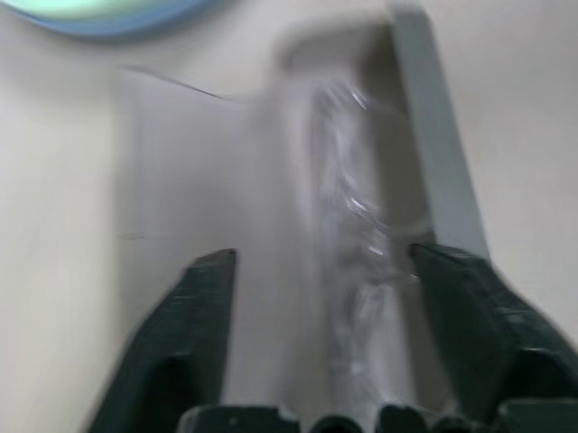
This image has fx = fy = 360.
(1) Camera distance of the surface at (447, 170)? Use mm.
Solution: 118
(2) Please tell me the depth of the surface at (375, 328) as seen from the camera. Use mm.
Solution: 121
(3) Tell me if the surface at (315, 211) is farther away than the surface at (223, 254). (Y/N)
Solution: Y
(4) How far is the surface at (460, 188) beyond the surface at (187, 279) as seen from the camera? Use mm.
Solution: 40
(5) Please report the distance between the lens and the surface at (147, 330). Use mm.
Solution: 63
